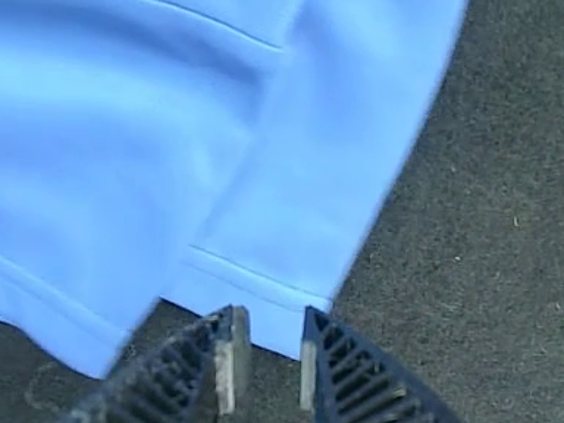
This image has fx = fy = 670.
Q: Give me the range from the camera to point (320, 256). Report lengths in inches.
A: 7
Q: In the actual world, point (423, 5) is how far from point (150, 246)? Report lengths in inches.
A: 3
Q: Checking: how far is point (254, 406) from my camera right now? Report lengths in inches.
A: 8
